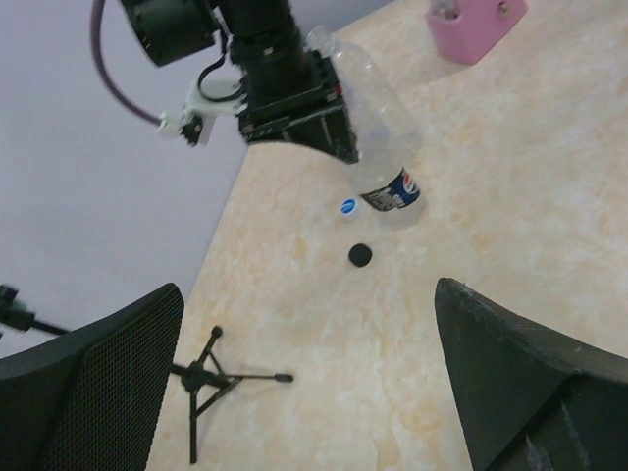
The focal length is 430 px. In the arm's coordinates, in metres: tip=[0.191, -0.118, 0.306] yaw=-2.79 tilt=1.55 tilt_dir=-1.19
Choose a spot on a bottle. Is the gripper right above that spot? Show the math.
Bottle: at (396, 188)
Spot straight below the gripper: (565, 439)
Gap right in the picture ≈ -0.066 m
Gap up in the picture ≈ 0.252 m
Picture right, in the arm's axes = (cos(yaw), sin(yaw)) = (cos(-2.79), sin(-2.79)) = (-0.939, -0.344)
Picture up, in the arm's axes = (-sin(yaw), cos(yaw)) = (0.344, -0.939)
Move = gap right * picture right + gap up * picture up = -0.066 * (-0.939, -0.344) + 0.252 * (0.344, -0.939) = (0.149, -0.214) m
Goal = tip + move = (0.191, -0.118) + (0.149, -0.214) = (0.340, -0.332) m
Distance to move = sqrt(0.149^2 + (-0.214)^2) = 0.261 m
Lined up (within 0.02 m)? 0.261 >= 0.02, so no
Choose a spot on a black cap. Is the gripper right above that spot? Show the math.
Black cap: at (359, 252)
Spot straight below the gripper: (565, 439)
Gap right in the picture ≈ -0.160 m
Gap up in the picture ≈ 0.241 m
Picture right, in the arm's axes = (cos(yaw), sin(yaw)) = (cos(-2.79), sin(-2.79)) = (-0.939, -0.344)
Picture up, in the arm's axes = (-sin(yaw), cos(yaw)) = (0.344, -0.939)
Move = gap right * picture right + gap up * picture up = -0.160 * (-0.939, -0.344) + 0.241 * (0.344, -0.939) = (0.233, -0.171) m
Goal = tip + move = (0.191, -0.118) + (0.233, -0.171) = (0.424, -0.289) m
Distance to move = sqrt(0.233^2 + (-0.171)^2) = 0.289 m
Lined up (within 0.02 m)? 0.289 >= 0.02, so no
